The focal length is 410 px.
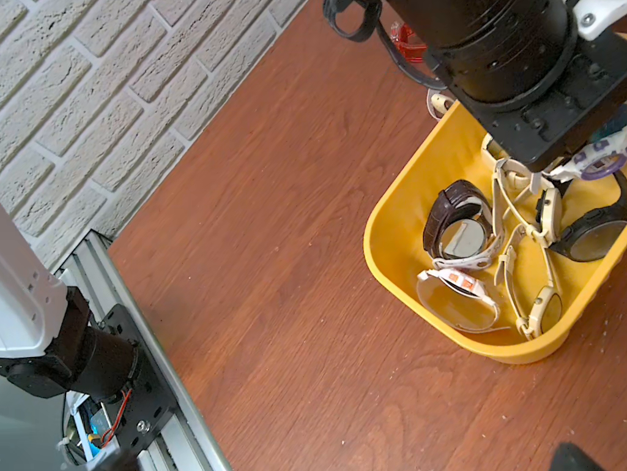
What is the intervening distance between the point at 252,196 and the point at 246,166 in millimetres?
59

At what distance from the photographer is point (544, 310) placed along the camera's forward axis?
0.26 meters

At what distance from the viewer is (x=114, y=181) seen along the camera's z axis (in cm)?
71.5

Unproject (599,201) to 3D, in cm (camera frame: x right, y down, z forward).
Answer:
(21.8, -2.4, 29.3)

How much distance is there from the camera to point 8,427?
0.57 meters

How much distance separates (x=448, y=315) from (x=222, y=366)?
9.45 inches

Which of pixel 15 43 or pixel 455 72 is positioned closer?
pixel 455 72

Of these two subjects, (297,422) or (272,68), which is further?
(272,68)

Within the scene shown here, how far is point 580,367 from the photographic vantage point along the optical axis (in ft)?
0.85

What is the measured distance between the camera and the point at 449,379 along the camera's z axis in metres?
0.30

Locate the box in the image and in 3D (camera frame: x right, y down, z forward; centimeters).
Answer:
(511, 350), at (11.5, 6.2, 22.8)

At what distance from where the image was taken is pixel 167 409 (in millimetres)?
431

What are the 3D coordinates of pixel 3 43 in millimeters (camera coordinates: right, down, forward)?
(-394, -230, 569)

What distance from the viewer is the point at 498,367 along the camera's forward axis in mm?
286

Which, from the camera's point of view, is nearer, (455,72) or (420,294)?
(455,72)

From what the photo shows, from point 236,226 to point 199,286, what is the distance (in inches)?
3.19

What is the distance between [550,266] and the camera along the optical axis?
0.28 m

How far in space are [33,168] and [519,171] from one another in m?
0.66
